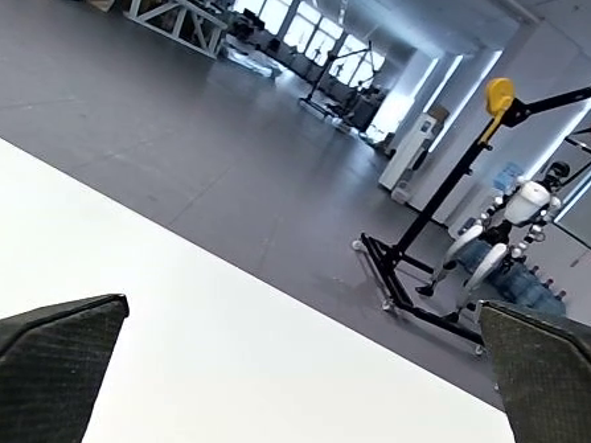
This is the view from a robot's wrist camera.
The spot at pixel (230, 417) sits 290 mm from the camera.
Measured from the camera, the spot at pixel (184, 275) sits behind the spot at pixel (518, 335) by 336 mm.
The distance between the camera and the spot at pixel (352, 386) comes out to 395 mm.
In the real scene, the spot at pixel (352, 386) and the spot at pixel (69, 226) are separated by 318 mm, point to point.
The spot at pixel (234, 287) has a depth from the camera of 440 mm.
